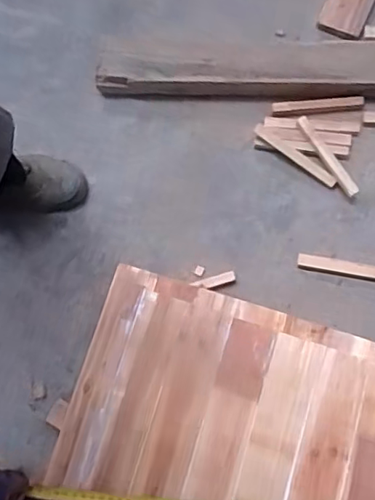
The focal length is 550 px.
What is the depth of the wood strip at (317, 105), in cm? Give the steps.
Edge pixels: (271, 110), (364, 103)
Physical size ≈ 17.9 cm
Size in pixels = √((364 - 271)² + (110 - 103)²) = 93 px
Distance from the camera = focal length × physical size / size in pixels = 550 × 17.9 / 93 = 105.9 cm
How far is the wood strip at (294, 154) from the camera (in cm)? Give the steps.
Edge pixels: (254, 130), (335, 183)
Physical size ≈ 18.4 cm
Size in pixels = √((335 - 254)² + (183 - 130)²) = 97 px
Distance from the camera = focal length × physical size / size in pixels = 550 × 18.4 / 97 = 104.3 cm
